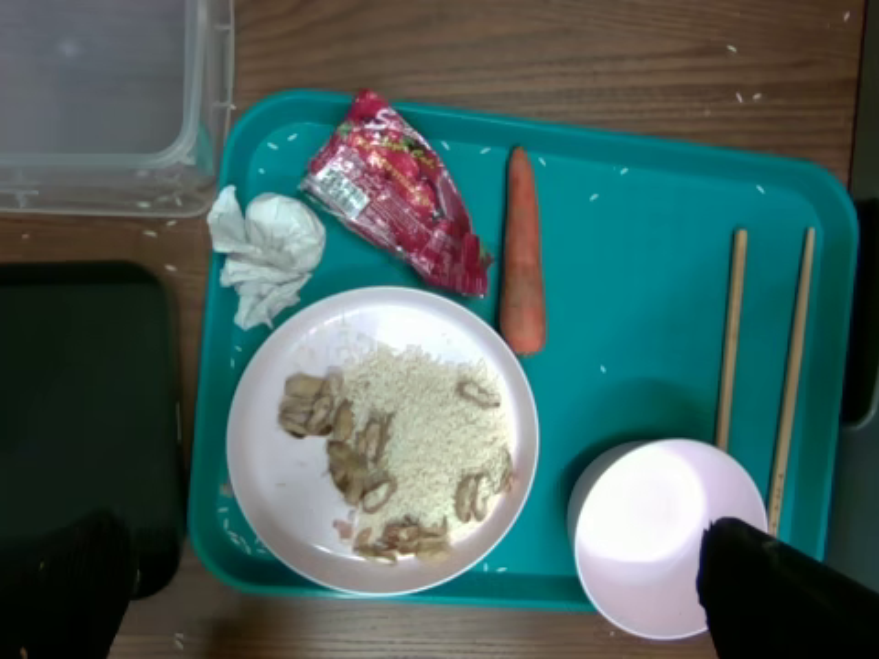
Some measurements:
1. What gripper opening do I need for the crinkled red snack wrapper (m)? Leave out the unit.
0.061
2. How long is it, the crinkled red snack wrapper (m)? Leave out the unit.
0.118
3. Find the distance between the white tissue at pixel x=268, y=244 and the camera. [m] Leave out the unit.
0.331
